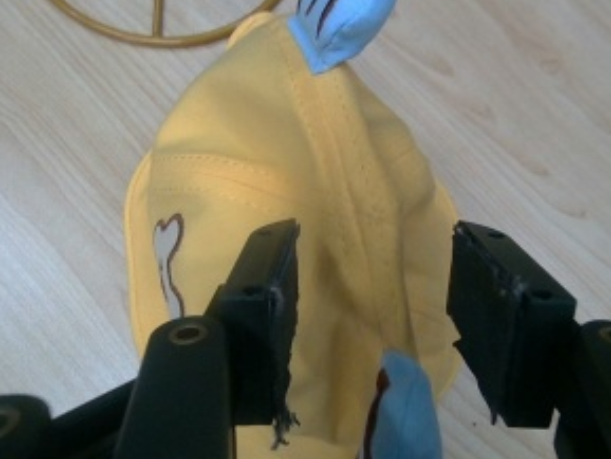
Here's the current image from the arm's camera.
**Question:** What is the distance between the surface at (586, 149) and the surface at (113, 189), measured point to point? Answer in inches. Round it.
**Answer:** 11in

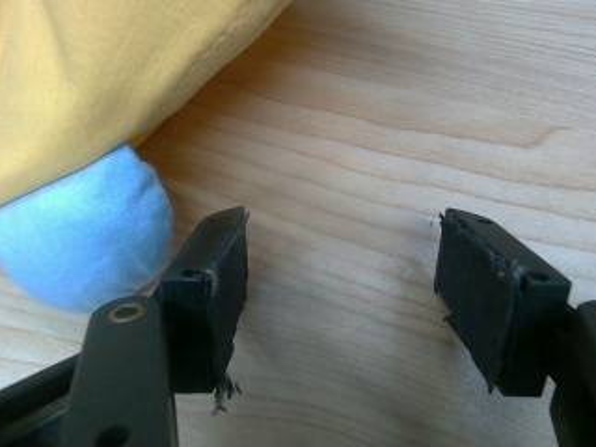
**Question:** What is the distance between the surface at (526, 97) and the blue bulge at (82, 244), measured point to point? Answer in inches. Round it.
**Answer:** 6in

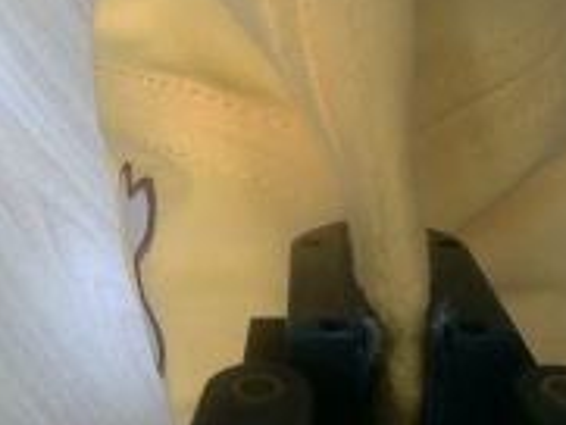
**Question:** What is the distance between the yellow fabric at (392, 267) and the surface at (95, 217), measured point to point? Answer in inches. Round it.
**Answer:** 7in

